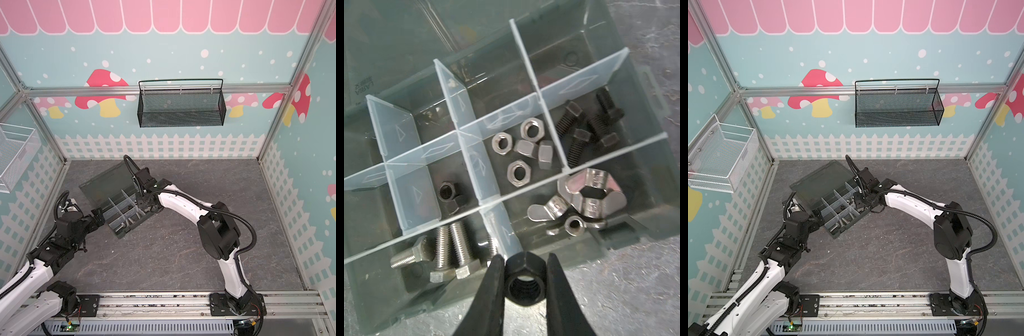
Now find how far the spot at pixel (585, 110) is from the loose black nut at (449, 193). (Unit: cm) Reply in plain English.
The distance from the loose black nut at (449, 193) to the spot at pixel (585, 110) is 17 cm.
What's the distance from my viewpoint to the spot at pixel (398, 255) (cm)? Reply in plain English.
Along the camera's viewing axis, the spot at pixel (398, 255) is 22 cm out.
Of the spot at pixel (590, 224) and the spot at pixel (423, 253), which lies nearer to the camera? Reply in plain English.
Comparing how far the spot at pixel (590, 224) and the spot at pixel (423, 253) are from the camera, the nearer is the spot at pixel (590, 224).
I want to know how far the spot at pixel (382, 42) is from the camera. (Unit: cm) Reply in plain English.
The spot at pixel (382, 42) lies at roughly 25 cm from the camera.
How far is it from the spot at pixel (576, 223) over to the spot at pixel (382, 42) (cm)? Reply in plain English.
The distance separating the spot at pixel (576, 223) and the spot at pixel (382, 42) is roughly 32 cm.
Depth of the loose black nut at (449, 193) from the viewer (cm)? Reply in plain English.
The image puts the loose black nut at (449, 193) at a depth of 22 cm.
